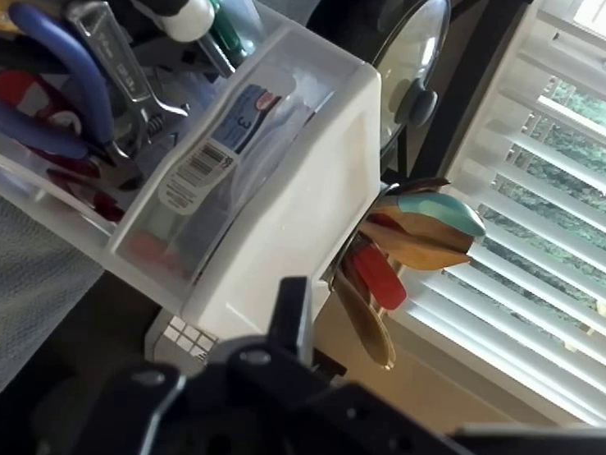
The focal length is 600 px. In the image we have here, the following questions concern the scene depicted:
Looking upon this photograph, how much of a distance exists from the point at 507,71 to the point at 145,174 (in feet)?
3.017

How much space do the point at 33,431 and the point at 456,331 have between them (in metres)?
1.158

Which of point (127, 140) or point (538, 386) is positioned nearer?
point (127, 140)

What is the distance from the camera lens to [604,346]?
1.294 m

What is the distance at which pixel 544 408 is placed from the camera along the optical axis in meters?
1.489

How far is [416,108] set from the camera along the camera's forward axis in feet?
2.471

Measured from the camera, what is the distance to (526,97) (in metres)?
1.104

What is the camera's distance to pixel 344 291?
2.337ft

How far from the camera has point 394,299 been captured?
708mm

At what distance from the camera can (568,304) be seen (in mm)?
1296

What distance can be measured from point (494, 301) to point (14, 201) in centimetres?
123.3

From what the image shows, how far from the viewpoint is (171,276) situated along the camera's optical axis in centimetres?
33.6

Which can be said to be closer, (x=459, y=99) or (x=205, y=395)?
(x=205, y=395)

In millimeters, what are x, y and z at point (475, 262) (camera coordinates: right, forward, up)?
(413, 1406, -83)

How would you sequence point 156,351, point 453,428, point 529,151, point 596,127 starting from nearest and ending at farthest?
point 156,351 < point 596,127 < point 529,151 < point 453,428

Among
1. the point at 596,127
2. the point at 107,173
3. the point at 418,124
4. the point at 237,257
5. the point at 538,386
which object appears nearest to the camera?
the point at 237,257

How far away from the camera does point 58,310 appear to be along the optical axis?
1.689 ft

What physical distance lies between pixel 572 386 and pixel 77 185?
1.358 metres

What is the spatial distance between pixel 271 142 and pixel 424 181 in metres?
0.307

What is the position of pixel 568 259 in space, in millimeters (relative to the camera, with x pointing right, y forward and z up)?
(581, 1263, -69)

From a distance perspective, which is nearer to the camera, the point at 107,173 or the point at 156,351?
the point at 107,173

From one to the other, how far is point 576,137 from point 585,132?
0.040 m

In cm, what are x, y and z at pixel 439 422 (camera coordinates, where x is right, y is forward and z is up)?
(39.8, 171.4, -57.1)
